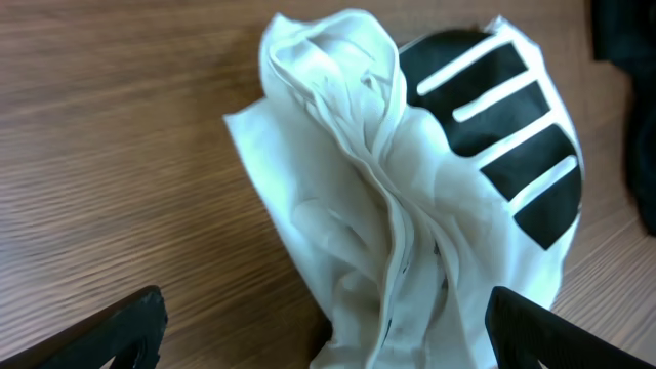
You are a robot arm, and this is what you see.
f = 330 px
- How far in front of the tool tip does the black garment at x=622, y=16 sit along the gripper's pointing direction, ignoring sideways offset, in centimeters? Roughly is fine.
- around 29cm
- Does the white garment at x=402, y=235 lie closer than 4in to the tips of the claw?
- yes
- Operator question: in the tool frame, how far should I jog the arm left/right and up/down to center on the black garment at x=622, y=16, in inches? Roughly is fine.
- 11in right; 3in up
